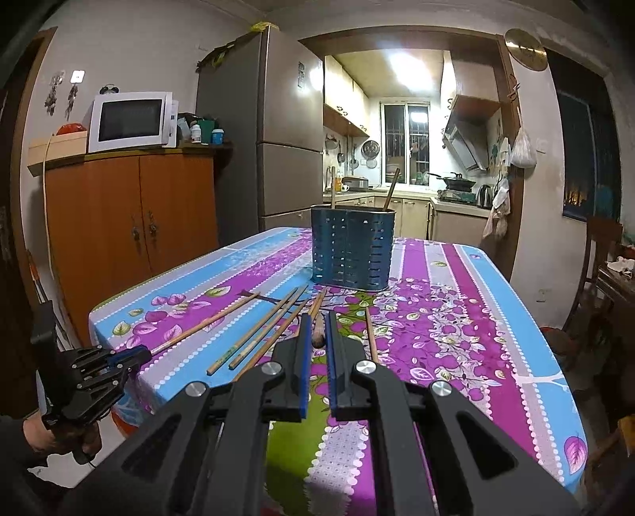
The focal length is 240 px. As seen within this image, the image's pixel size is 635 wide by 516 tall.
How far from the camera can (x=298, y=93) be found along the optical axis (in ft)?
3.602

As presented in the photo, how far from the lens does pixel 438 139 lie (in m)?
2.960

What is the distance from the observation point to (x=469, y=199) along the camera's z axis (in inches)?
74.79

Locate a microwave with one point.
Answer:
[129, 121]

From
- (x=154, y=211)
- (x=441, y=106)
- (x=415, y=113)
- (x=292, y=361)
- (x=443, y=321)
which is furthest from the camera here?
(x=415, y=113)

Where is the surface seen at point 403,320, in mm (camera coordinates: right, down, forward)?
(122, 83, 329)

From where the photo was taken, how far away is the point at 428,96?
2.686 metres

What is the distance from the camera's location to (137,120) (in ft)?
2.036

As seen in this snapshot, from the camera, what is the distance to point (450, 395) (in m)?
0.060

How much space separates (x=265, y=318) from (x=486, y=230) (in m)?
1.619

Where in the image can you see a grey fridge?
(278, 131)

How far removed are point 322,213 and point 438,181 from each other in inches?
133.41

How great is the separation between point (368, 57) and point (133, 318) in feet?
9.341

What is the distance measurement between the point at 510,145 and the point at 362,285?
1.543 meters

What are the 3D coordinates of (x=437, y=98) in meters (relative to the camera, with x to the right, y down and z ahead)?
(1.744, -2.422, 2.666)

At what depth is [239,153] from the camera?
1.071m

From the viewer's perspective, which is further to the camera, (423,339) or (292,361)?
(423,339)

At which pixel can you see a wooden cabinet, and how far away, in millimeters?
(131, 214), 714 millimeters

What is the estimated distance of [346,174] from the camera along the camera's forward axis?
3.505 meters
